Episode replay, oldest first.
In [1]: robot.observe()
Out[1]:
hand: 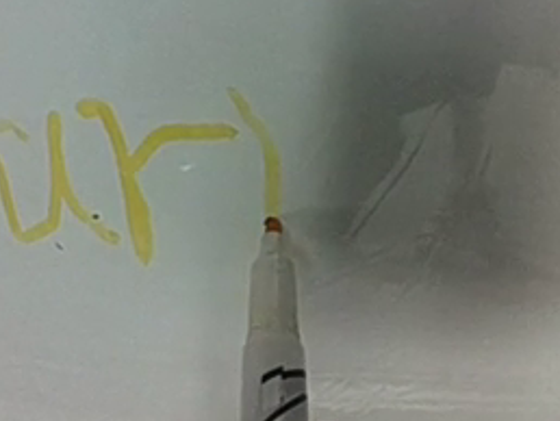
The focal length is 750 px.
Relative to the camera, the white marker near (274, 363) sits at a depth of 11 cm.
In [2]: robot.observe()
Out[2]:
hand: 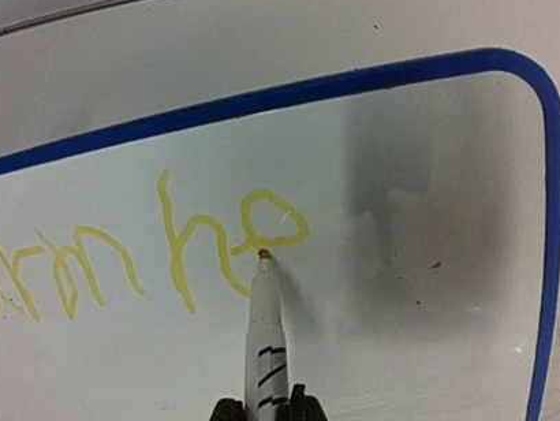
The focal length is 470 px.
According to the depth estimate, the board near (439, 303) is 15 cm from the camera.
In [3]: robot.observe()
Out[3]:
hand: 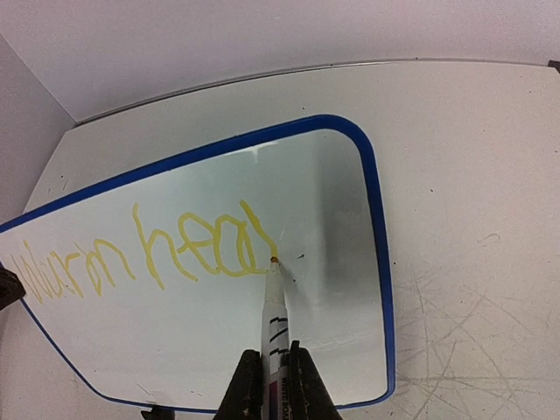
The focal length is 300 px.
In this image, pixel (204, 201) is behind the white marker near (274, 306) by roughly 3 cm.
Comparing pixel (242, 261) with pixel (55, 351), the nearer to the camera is pixel (242, 261).
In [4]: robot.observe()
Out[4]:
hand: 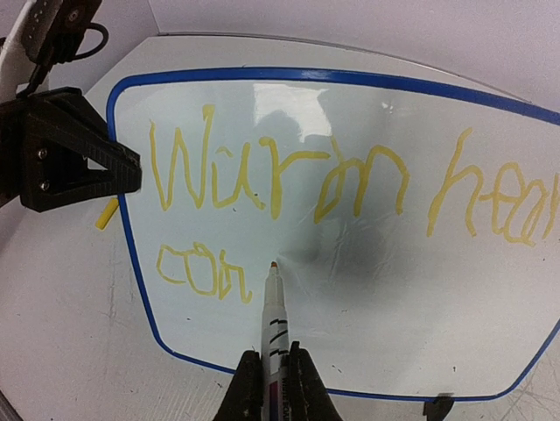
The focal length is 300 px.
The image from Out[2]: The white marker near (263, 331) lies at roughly 11 cm from the camera.
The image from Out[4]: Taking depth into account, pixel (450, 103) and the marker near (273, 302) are 11 cm apart.
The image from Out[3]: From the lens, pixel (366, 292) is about 15 cm away.
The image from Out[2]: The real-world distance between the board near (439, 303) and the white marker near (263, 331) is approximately 7 cm.
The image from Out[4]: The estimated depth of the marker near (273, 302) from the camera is 12 cm.
